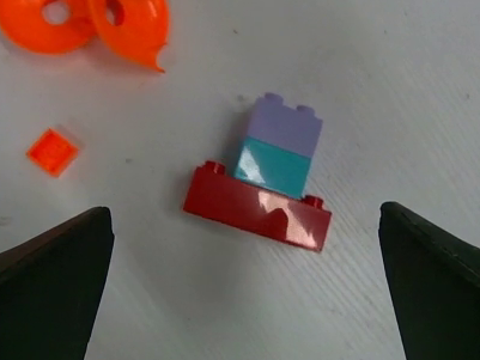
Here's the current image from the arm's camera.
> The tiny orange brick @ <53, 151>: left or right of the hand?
Left.
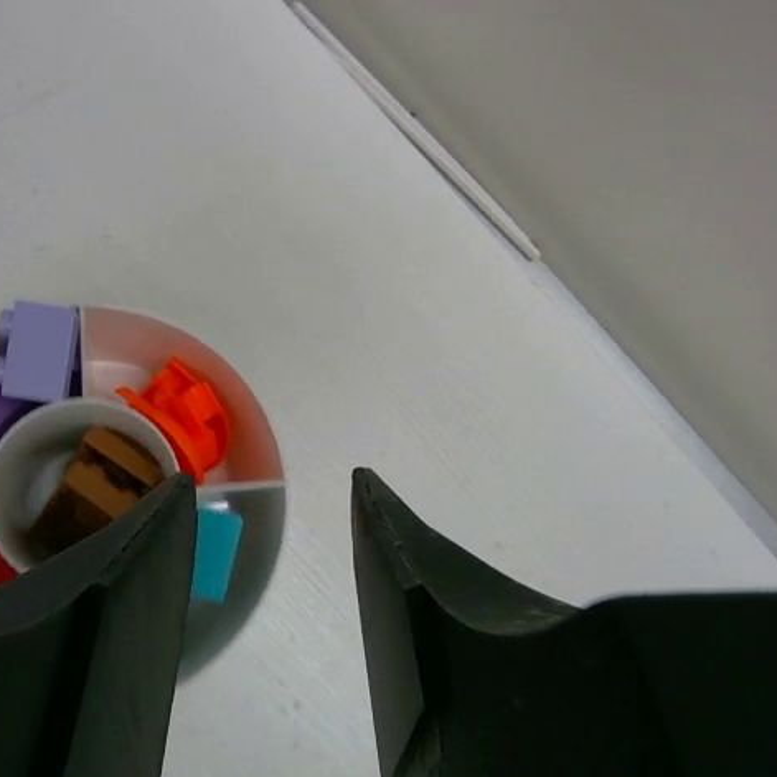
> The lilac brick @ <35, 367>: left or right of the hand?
Left.
